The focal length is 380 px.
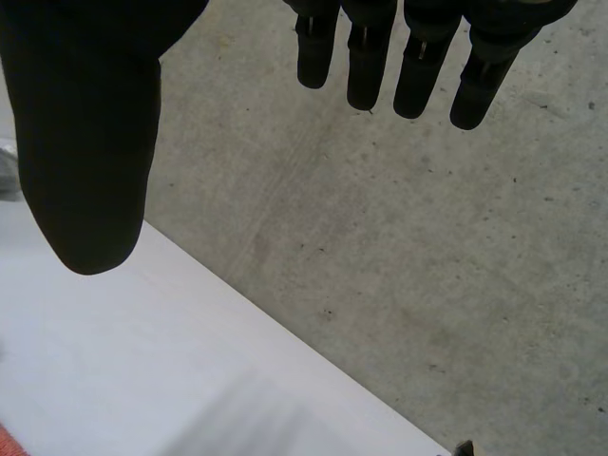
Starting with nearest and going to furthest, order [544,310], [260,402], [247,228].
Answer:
[260,402] < [544,310] < [247,228]

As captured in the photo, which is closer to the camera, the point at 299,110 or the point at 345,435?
the point at 345,435

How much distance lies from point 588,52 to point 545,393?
0.542m

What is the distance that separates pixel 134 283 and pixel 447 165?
1.776ft

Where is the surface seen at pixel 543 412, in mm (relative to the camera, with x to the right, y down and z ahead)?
(397, 307, 605)

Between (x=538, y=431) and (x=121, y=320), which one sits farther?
(x=538, y=431)

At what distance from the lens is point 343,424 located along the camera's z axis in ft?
1.787

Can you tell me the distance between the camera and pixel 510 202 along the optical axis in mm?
608

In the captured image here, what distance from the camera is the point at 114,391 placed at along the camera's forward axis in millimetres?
376

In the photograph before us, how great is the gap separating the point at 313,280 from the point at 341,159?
23.3 centimetres

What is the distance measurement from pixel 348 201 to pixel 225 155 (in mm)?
266

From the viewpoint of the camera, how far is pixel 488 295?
623 mm

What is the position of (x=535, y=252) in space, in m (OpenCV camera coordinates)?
(0.379, 0.044, 0.600)

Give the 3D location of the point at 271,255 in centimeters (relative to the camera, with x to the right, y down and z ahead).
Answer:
(-5.8, 5.9, 73.4)

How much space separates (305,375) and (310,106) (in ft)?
1.560

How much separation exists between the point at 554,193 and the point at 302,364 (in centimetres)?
49.4

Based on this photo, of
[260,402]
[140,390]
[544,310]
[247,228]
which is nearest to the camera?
[140,390]

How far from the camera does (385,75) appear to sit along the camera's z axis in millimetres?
657

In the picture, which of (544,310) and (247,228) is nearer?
(544,310)

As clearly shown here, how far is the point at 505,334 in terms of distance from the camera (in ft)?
2.025

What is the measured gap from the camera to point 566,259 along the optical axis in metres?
0.587

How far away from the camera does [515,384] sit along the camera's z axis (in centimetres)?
61.6

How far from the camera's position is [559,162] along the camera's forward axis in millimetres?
586
